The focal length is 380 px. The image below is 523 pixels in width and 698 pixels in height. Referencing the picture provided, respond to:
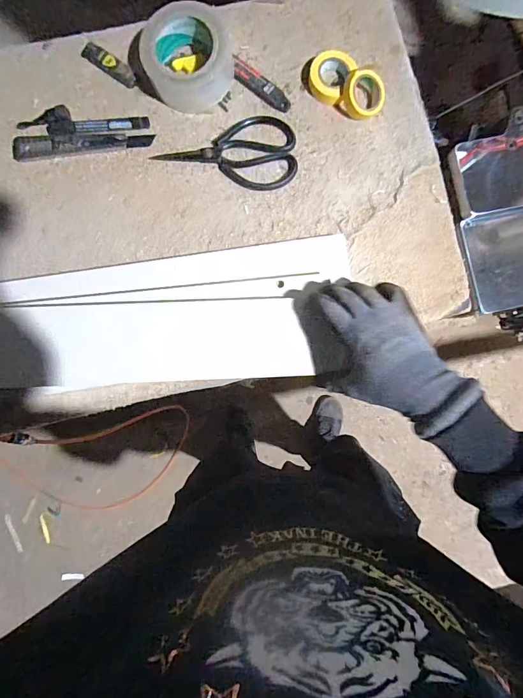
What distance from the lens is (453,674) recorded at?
0.197 m

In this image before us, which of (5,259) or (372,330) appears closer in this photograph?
(372,330)

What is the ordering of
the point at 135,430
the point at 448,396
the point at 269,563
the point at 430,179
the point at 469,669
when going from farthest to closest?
the point at 135,430 → the point at 430,179 → the point at 448,396 → the point at 269,563 → the point at 469,669

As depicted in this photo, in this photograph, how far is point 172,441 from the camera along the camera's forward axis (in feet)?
4.597

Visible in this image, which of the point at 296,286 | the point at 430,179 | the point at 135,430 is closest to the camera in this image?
the point at 296,286

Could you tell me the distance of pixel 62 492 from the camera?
53.43 inches

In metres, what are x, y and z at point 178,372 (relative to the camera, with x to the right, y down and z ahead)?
(-0.110, 0.032, 0.507)

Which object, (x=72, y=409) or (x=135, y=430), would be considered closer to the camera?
(x=72, y=409)

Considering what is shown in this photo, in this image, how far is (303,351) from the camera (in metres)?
0.455

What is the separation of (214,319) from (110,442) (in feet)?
3.494

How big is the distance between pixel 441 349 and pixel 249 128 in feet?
3.925

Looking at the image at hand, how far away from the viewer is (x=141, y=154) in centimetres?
51.3

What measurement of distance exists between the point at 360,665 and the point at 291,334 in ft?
1.033

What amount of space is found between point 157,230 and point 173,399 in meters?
0.981

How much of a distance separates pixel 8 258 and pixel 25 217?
5.9 centimetres

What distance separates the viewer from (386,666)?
0.205m

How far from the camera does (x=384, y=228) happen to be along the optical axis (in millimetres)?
518

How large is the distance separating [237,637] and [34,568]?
147.0 centimetres

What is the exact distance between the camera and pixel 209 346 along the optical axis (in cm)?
49.6

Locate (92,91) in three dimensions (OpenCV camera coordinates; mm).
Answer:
(-227, -346, 513)

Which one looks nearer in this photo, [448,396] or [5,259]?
[448,396]

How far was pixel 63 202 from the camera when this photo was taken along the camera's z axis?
0.510 m

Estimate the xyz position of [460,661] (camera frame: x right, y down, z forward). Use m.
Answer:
(0.107, 0.167, 0.205)
